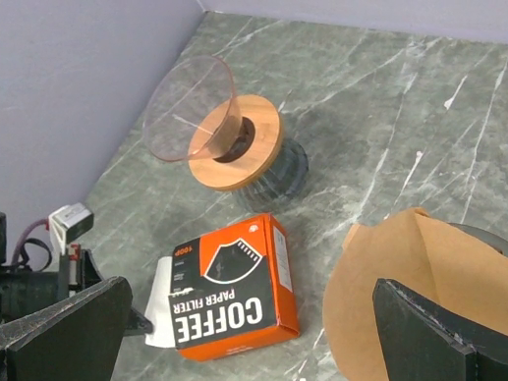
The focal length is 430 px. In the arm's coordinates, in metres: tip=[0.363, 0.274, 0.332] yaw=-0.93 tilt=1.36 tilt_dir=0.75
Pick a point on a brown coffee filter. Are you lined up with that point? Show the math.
Brown coffee filter: pixel (415, 250)
Going straight down, the gripper lands at: (343, 341)
Offset right in the image ~ 0.041 m
Offset up in the image ~ 0.052 m
Image right, in the arm's axes = (cos(yaw), sin(yaw)) = (cos(-0.93), sin(-0.93)) = (0.598, -0.802)
Image up, in the arm's axes = (-sin(yaw), cos(yaw)) = (0.802, 0.598)
Move = offset right * image right + offset up * image up = 0.041 * (0.598, -0.802) + 0.052 * (0.802, 0.598) = (0.066, -0.002) m
Target = tip + move = (0.363, 0.274) + (0.066, -0.002) = (0.429, 0.272) m
Length of the move = sqrt(0.066**2 + (-0.002)**2) = 0.066 m
Lined up (within 0.02 m)? 0.066 >= 0.02, so no
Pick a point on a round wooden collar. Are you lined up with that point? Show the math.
Round wooden collar: pixel (224, 176)
Going straight down, the gripper lands at: (343, 341)
Offset right in the image ~ -0.154 m
Offset up in the image ~ 0.215 m
Image right, in the arm's axes = (cos(yaw), sin(yaw)) = (cos(-0.93), sin(-0.93)) = (0.598, -0.802)
Image up, in the arm's axes = (-sin(yaw), cos(yaw)) = (0.802, 0.598)
Move = offset right * image right + offset up * image up = -0.154 * (0.598, -0.802) + 0.215 * (0.802, 0.598) = (0.080, 0.252) m
Target = tip + move = (0.363, 0.274) + (0.080, 0.252) = (0.443, 0.526) m
Length of the move = sqrt(0.080**2 + 0.252**2) = 0.264 m
Lined up (within 0.02 m)? 0.264 >= 0.02, so no
